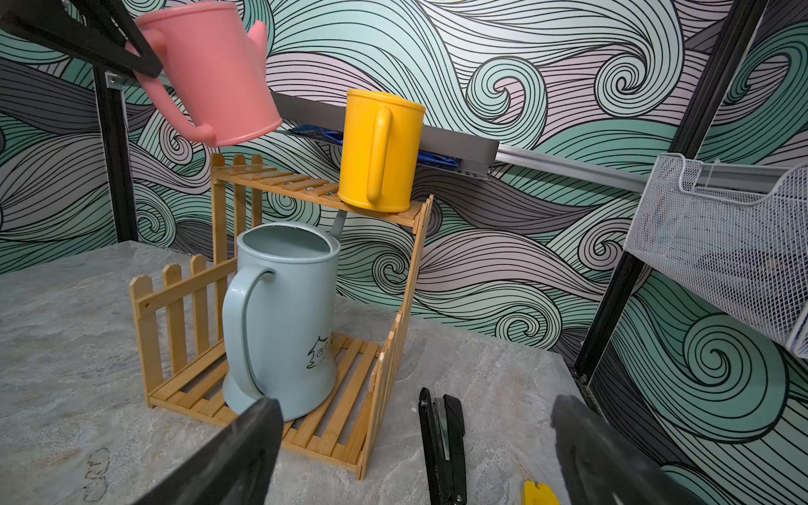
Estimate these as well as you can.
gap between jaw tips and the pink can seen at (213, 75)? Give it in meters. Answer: 0.350 m
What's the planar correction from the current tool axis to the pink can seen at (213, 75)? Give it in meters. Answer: left 0.203 m; up 0.107 m
